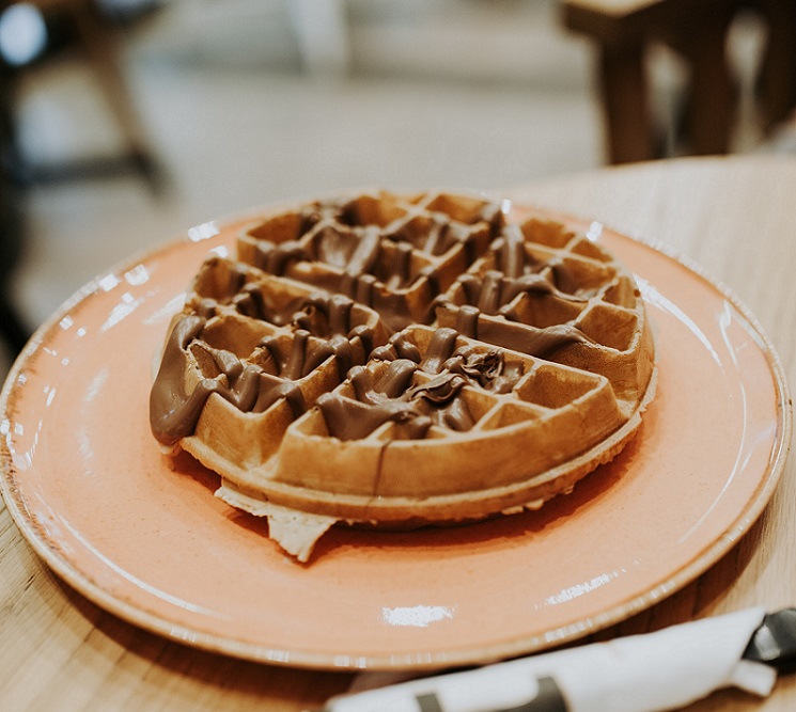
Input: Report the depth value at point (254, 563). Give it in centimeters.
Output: Point (254, 563) sits about 40.9 centimeters away.
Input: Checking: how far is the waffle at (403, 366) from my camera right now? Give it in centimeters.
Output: 43.8 centimeters or so.
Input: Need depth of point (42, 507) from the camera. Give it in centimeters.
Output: Close to 42.7 centimeters.
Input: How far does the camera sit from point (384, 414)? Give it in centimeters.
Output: It's roughly 42.0 centimeters from the lens.
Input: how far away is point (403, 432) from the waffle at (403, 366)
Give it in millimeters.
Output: Around 28 millimeters.
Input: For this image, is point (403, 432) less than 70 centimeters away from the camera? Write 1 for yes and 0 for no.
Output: 1
